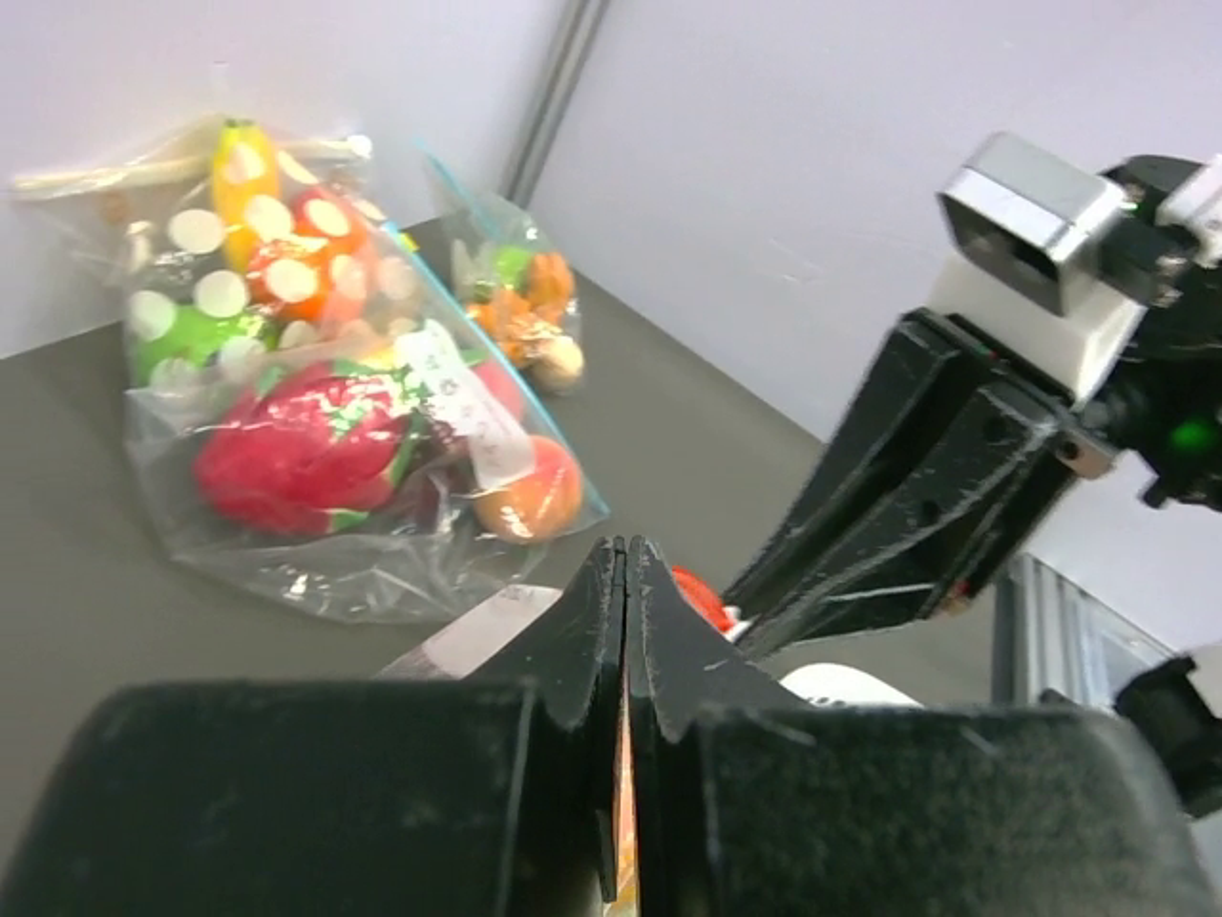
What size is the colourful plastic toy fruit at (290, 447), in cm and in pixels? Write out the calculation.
True span ≈ 11.0 cm
Edge pixels: (205, 447), (413, 447)
Span in the image = 413 - 205 = 208 px
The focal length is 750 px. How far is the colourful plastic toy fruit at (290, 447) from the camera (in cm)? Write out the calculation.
Depth = focal length × true span / span in the image = 750 × 11.0 / 208 = 39.7 cm
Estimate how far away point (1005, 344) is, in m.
0.232
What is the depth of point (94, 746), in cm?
3.3
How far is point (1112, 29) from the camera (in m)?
0.609
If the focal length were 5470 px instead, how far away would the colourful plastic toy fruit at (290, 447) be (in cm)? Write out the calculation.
Depth = focal length × true span / span in the image = 5470 × 11.0 / 208 = 289.3 cm
